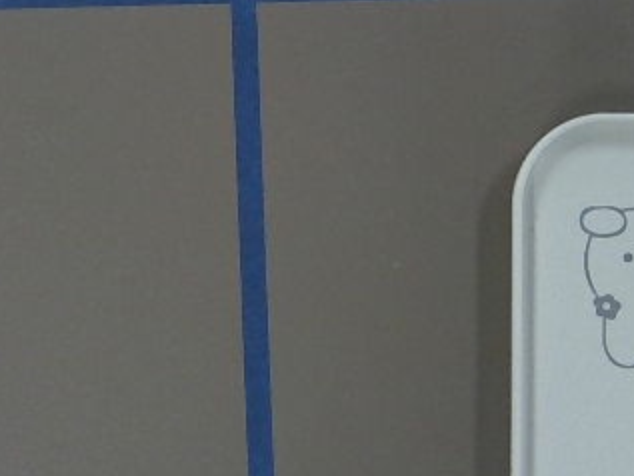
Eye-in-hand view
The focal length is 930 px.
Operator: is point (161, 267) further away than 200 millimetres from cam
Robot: Yes.
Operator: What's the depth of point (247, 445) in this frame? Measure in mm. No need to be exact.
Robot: 361 millimetres.
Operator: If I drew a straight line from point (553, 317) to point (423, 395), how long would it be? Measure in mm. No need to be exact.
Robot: 58 millimetres.
